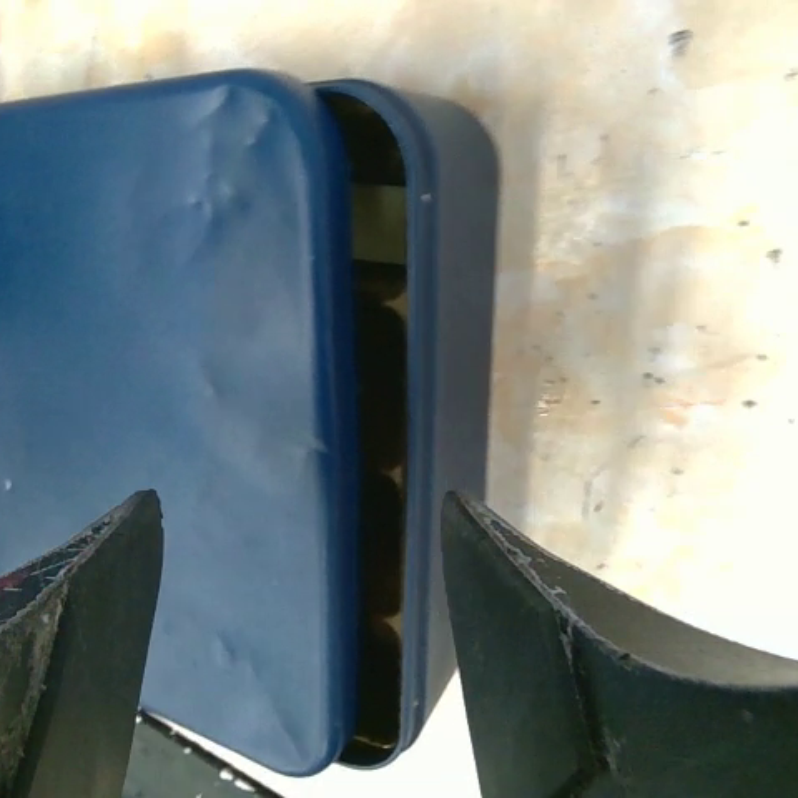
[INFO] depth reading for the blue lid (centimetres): 18.5
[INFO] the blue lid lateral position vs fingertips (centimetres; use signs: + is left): 5.0
